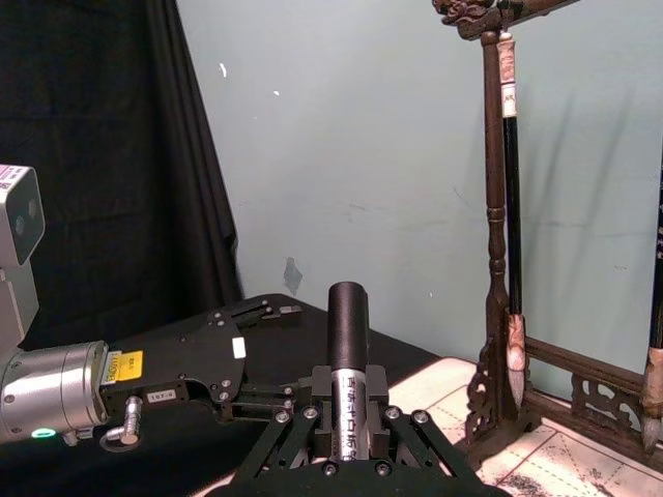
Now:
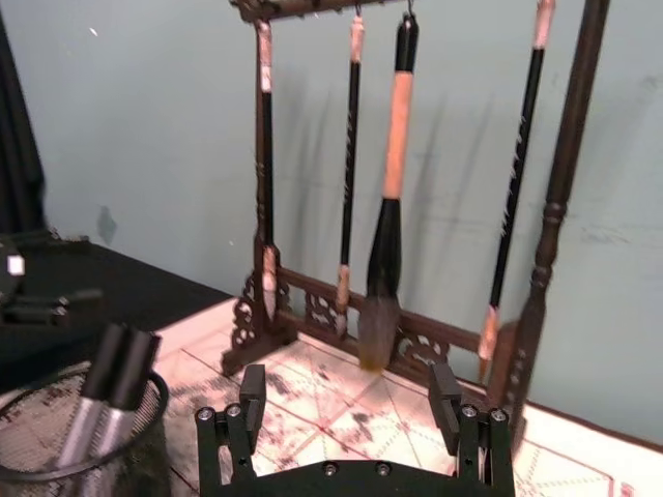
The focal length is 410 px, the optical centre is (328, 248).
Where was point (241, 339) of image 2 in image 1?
[476, 426]
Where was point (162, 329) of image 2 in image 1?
hidden
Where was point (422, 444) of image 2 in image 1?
out of view
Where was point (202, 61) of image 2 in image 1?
[389, 99]
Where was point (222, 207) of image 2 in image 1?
[418, 255]
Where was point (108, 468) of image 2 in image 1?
out of view
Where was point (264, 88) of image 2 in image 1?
[506, 113]
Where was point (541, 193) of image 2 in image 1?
out of view
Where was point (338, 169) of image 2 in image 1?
[584, 201]
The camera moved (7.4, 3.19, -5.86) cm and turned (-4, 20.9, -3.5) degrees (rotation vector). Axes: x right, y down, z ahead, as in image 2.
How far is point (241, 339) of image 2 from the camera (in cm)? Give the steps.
Match in image 1: (476, 426)
Lens distortion: small
Without the rotation = (476, 426) rotated by (4, -20.9, 3.5) degrees = (310, 388)
Shift in x = 310 - 241 = 69 px
Pixels from centre = 310 - 328 = -18 px
Depth = (focal length × move right - pixels from centre × move ahead) / shift = (410 × 7.4 - (-18) × (-5.86)) / 69 = (3034 - 105.48) / 69 = 2928.52 / 69 = 42.4 cm
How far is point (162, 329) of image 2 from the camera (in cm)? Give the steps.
Match in image 1: hidden, so can't triangulate
Estimated depth ≈ 49.3 cm
